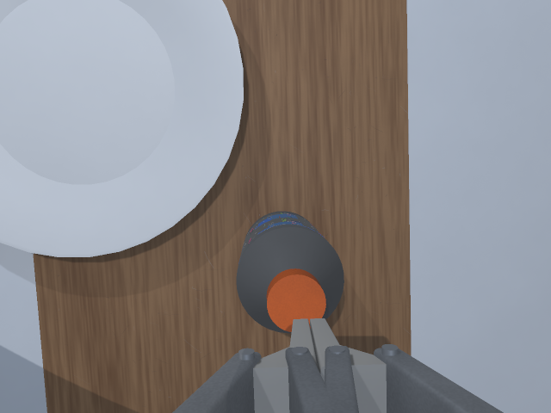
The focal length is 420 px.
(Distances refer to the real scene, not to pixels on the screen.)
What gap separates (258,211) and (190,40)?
14.7 centimetres

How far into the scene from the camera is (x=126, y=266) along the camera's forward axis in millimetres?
356

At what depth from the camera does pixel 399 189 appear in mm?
358

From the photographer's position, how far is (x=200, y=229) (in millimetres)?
356

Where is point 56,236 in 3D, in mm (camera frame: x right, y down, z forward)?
(-173, 23, 334)

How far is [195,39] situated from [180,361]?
0.268 meters

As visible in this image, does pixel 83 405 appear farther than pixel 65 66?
Yes

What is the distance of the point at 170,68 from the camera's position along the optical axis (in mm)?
340

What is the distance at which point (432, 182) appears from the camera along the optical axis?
359mm

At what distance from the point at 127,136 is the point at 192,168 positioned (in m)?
0.061

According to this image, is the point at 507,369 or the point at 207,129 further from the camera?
the point at 507,369

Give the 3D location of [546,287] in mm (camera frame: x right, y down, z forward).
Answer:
(237, 71, 370)

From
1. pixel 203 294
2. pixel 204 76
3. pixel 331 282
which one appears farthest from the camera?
pixel 203 294

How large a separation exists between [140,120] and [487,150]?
0.954 ft

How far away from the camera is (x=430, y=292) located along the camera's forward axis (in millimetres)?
367

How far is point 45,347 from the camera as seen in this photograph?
0.360m

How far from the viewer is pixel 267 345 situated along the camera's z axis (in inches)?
14.41

